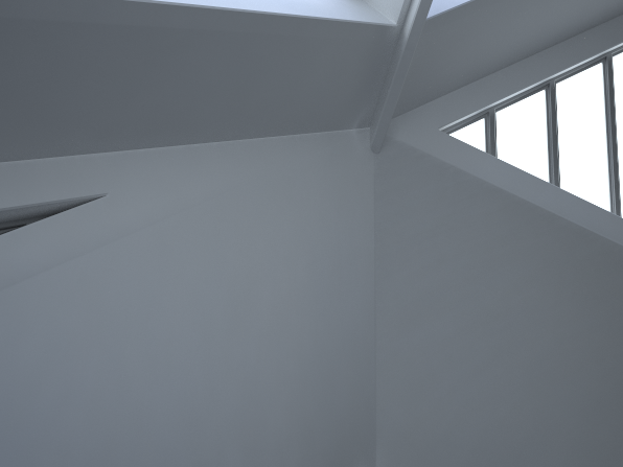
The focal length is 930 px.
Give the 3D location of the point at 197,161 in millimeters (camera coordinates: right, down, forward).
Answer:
(-1441, -912, 11831)

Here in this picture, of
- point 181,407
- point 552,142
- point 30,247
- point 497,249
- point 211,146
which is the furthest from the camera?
point 552,142

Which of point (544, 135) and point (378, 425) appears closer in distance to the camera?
point (378, 425)

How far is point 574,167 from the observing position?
1727 centimetres

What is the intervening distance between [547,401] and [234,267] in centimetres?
658

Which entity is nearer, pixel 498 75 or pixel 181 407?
pixel 181 407

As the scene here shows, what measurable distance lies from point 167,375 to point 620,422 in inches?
347

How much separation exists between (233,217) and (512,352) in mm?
6028

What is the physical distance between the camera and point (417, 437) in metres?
14.9

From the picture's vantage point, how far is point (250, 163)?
499 inches

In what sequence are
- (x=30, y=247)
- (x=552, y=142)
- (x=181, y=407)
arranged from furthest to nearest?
1. (x=552, y=142)
2. (x=181, y=407)
3. (x=30, y=247)

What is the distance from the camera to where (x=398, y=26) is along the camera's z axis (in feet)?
45.7

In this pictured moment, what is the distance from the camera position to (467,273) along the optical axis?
15636mm

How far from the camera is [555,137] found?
56.3 ft

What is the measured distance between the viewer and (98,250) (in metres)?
10.1

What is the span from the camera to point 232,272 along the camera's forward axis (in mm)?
12017

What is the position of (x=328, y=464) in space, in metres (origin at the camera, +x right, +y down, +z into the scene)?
(0.25, 3.36, 13.48)

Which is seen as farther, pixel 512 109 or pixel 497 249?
pixel 512 109

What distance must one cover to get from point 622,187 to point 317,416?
798cm

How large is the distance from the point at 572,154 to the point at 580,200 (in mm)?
1229

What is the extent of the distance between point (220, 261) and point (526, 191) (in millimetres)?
6712

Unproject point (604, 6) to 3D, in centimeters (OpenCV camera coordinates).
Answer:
(542, -419, 1688)

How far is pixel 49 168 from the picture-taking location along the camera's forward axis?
995 centimetres
